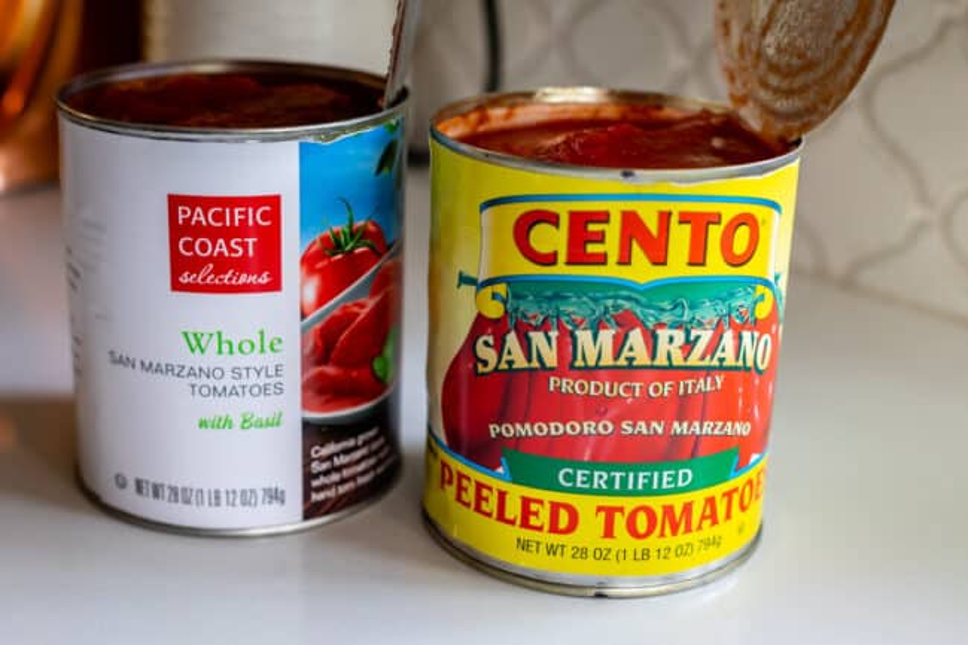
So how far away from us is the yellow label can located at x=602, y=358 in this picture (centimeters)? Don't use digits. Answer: fifty-eight centimetres
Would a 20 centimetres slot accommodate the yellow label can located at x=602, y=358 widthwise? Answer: yes
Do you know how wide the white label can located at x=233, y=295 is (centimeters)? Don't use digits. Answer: nine centimetres
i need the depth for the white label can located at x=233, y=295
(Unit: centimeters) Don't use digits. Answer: sixty-one centimetres
